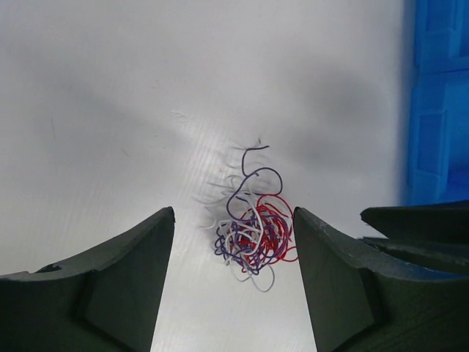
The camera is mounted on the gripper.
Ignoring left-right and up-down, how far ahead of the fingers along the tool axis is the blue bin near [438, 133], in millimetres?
around 159 millimetres
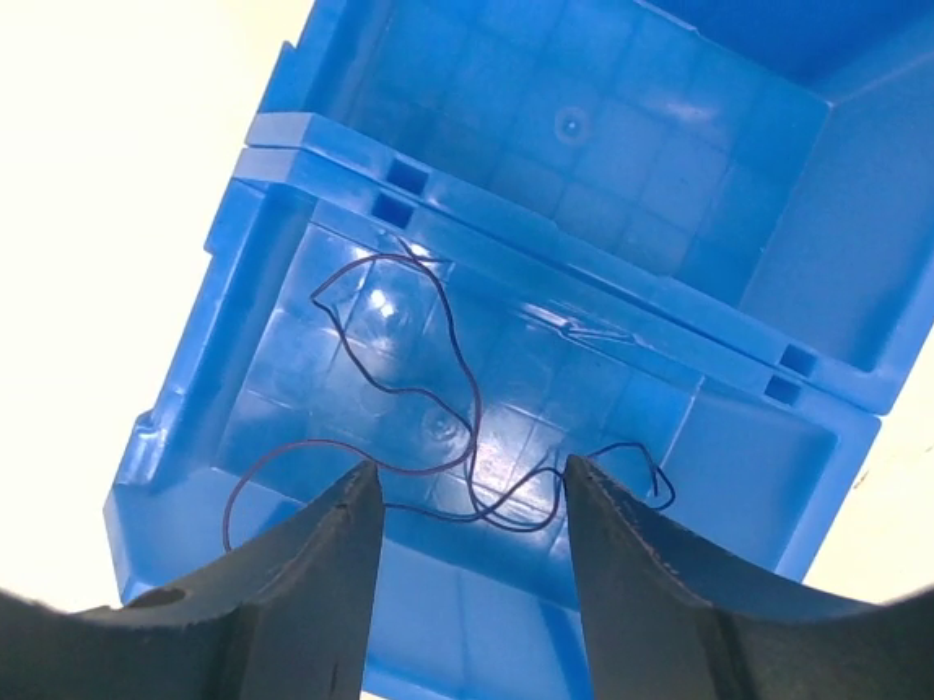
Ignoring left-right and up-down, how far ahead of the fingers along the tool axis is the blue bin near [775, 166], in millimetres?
around 195 millimetres
